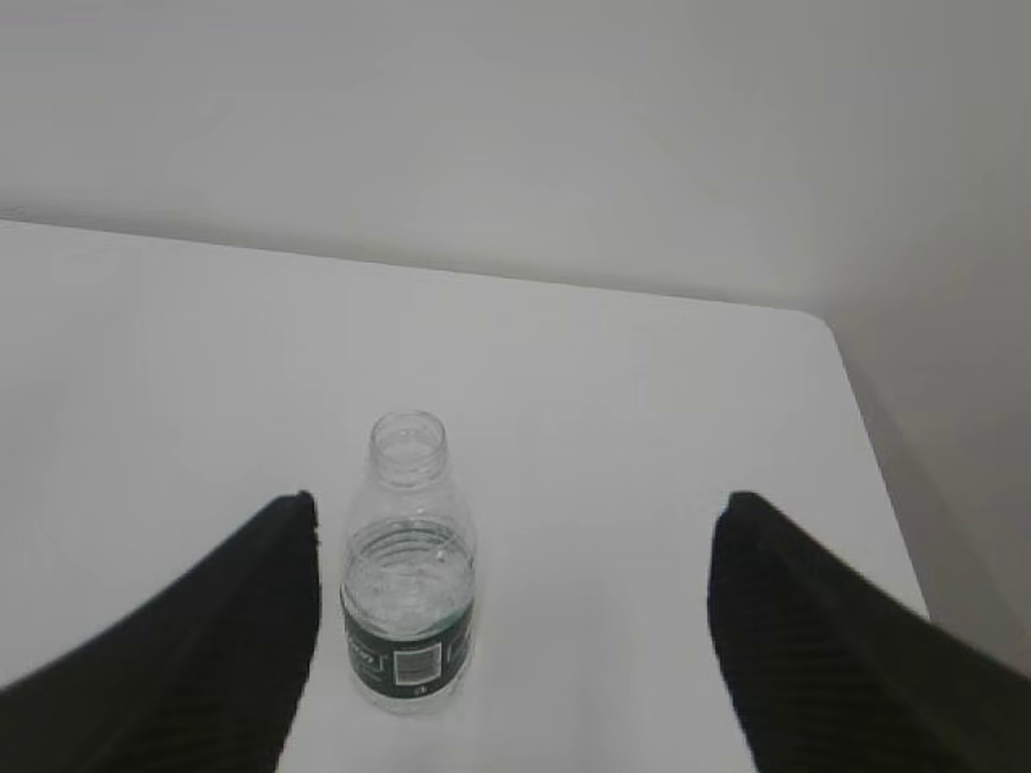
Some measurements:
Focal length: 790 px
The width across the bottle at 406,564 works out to 5.4 centimeters.
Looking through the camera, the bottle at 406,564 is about 32.0 centimeters away.
